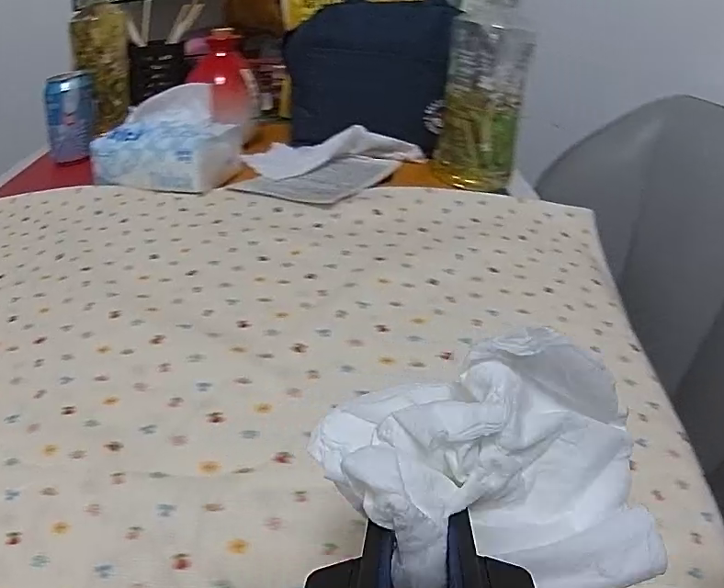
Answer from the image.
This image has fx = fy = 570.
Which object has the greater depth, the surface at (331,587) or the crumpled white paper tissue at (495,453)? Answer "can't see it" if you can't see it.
the crumpled white paper tissue at (495,453)
